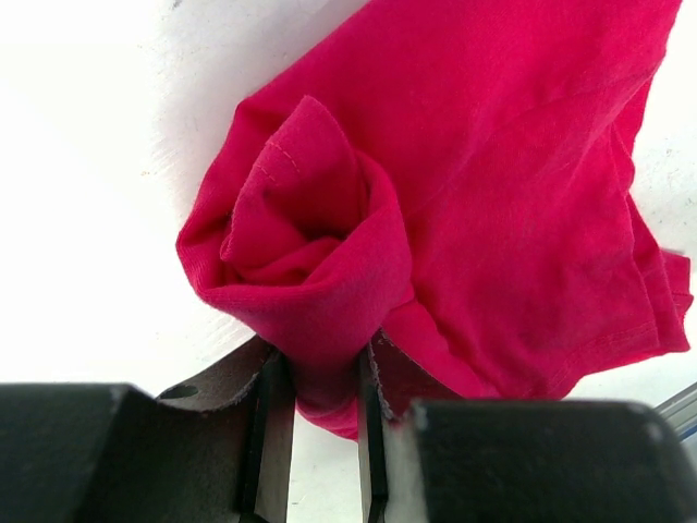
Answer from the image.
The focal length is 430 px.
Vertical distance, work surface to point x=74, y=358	0 mm
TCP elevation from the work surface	24 mm
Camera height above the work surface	136 mm
